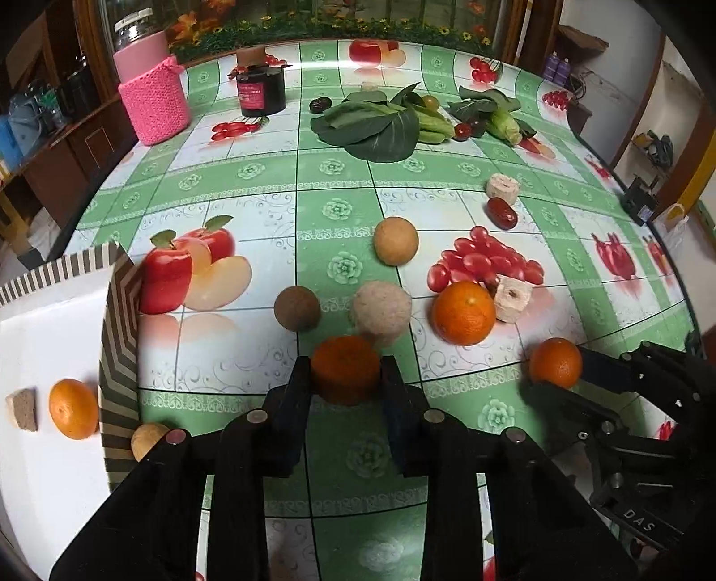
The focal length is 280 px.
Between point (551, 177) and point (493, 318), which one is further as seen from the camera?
point (551, 177)

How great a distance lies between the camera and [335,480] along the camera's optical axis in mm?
101

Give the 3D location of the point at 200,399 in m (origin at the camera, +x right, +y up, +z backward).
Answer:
(-0.071, -0.053, -0.116)

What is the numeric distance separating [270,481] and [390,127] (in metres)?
0.265

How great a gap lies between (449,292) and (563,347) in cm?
7.0

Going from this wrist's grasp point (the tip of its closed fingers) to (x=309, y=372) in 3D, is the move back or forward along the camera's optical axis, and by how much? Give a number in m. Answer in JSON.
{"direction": "back", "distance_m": 0.024}

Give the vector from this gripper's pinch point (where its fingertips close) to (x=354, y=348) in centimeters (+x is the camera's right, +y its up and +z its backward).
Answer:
(0.4, 1.2, 2.1)

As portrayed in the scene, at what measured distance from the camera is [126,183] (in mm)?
208

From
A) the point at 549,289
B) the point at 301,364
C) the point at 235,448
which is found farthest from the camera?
the point at 549,289

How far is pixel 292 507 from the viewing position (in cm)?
9.3

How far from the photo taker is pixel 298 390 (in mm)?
92

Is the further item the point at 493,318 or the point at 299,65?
the point at 299,65

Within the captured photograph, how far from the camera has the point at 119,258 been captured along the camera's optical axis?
0.116 meters

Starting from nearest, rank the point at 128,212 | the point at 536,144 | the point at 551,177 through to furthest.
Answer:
the point at 128,212, the point at 551,177, the point at 536,144

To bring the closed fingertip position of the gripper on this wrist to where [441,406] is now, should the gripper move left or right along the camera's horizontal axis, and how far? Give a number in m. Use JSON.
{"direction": "right", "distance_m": 0.047}

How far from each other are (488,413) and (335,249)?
126 mm

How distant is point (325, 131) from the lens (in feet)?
0.757

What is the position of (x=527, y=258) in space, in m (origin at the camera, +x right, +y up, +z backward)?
(0.132, 0.025, -0.167)

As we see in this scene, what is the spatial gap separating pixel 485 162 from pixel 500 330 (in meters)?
0.184

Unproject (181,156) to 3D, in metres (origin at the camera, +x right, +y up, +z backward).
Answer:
(-0.171, 0.143, -0.225)

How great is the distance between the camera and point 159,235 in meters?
0.168

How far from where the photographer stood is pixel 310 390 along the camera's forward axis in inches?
4.17

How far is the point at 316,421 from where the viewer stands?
11.5cm

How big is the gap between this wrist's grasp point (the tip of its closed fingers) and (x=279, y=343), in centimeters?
3.4

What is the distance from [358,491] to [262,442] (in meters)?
0.059

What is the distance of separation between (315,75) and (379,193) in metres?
0.300

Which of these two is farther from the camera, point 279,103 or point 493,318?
point 279,103
